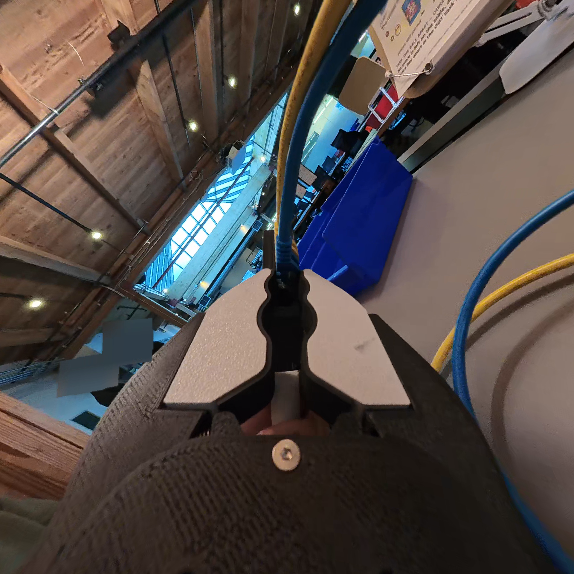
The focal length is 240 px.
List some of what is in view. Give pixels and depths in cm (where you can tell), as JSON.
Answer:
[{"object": "yellow cord", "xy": [290, 124]}, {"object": "table", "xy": [481, 201], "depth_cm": 23.7}, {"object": "switch", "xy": [268, 248], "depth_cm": 16.5}]

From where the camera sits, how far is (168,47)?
316.4 cm

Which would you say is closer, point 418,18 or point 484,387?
point 484,387

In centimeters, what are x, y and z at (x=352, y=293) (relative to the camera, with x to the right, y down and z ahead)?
(9.9, 1.0, 36.8)

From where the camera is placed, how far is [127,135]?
3427 mm

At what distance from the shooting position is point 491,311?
161 millimetres

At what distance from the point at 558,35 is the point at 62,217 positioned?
455.7 centimetres

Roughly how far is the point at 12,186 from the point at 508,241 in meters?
3.96

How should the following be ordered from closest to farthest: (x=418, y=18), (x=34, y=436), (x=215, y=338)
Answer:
(x=215, y=338) < (x=418, y=18) < (x=34, y=436)

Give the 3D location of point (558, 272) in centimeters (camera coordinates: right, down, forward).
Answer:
(15.7, -0.9, 13.9)

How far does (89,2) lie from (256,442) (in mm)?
3823

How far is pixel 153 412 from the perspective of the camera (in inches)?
2.42

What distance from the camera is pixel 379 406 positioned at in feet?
0.21

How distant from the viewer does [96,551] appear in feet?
0.13

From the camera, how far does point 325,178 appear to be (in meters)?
3.72

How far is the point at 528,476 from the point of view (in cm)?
10.2

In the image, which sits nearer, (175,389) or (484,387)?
(175,389)

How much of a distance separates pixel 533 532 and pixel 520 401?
5.1 centimetres
